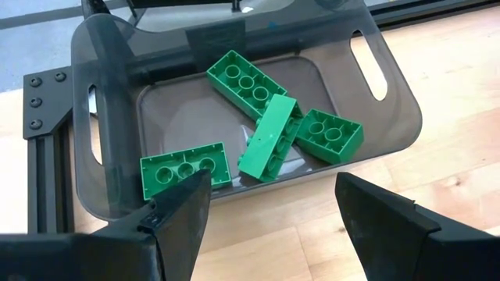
Query: gripper to the grey bin at <101, 94>: go left or go right? Answer in a sentence.
Result: Relative to the end effector, the grey bin at <101, 94> falls on the left.
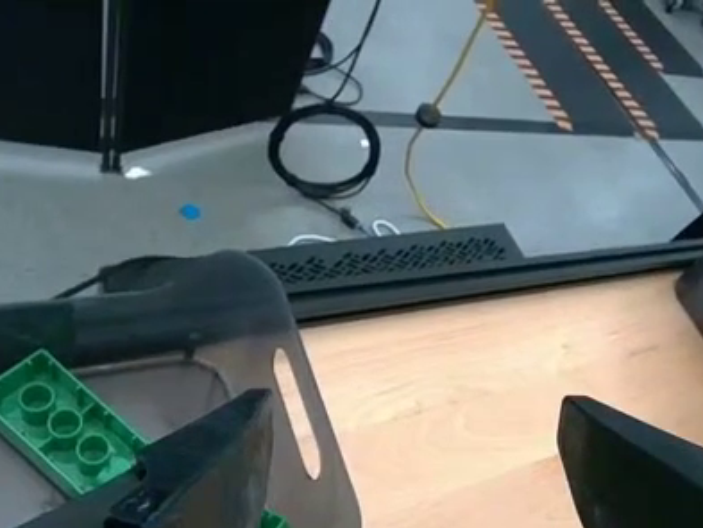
Query: gripper to the green block at <58, 416>: go left or go right? Answer in a sentence.
Result: Relative to the end effector, the green block at <58, 416> falls on the left.
